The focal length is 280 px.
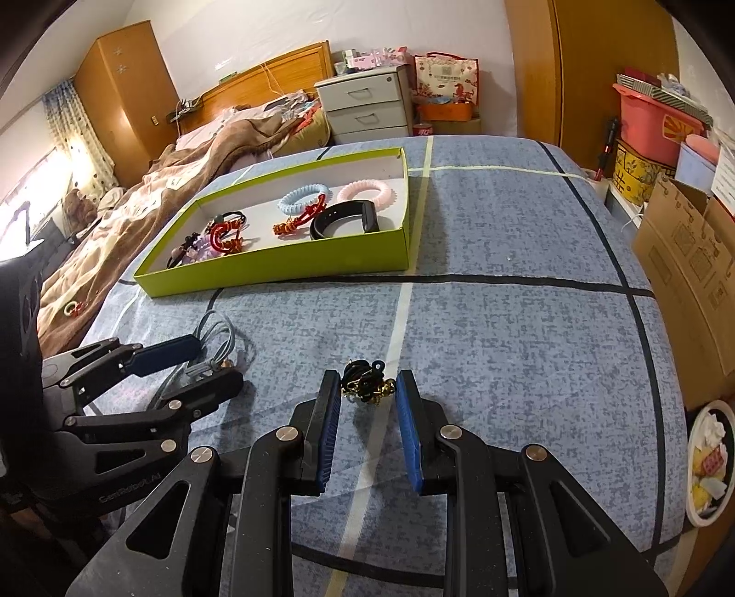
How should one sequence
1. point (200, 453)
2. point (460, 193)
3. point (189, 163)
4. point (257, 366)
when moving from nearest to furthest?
point (200, 453) < point (257, 366) < point (460, 193) < point (189, 163)

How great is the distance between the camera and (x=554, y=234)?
6.82 inches

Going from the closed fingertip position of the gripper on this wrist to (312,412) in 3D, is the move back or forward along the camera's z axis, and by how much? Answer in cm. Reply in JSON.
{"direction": "back", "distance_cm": 4.0}

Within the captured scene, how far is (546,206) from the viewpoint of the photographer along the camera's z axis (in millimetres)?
196

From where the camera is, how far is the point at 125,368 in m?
0.13

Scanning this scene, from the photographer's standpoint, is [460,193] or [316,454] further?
[460,193]

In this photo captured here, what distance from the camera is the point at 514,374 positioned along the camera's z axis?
0.12 meters

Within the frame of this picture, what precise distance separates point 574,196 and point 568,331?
0.538 ft

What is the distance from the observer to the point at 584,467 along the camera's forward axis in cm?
8.2

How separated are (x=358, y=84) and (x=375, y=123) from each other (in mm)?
222

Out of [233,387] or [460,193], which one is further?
[460,193]

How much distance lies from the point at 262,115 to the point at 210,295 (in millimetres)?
1498

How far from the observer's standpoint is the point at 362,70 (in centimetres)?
106.0

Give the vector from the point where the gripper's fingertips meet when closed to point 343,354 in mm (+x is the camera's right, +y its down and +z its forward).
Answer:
(-13, -12, 24)

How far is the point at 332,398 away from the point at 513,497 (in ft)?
0.23

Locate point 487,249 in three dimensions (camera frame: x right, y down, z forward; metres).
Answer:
(0.084, -0.041, 0.179)

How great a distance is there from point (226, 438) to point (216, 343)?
7.2 cm

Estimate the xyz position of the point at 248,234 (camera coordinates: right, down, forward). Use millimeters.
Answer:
(-117, -74, 260)

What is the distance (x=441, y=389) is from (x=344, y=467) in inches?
2.31

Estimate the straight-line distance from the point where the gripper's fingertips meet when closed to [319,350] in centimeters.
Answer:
4.2

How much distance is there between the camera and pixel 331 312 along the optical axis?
175 millimetres

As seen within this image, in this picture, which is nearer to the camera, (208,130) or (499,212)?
(499,212)

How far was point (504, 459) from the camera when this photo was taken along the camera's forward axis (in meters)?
0.07

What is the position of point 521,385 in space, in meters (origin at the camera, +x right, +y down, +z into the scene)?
(0.075, 0.037, 0.118)

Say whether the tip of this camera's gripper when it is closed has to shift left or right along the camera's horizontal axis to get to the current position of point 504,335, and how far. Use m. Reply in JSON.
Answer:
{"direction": "right", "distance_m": 0.072}

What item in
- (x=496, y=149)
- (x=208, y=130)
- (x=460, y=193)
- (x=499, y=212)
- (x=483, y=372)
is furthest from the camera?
(x=208, y=130)

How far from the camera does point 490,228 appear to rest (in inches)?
7.59
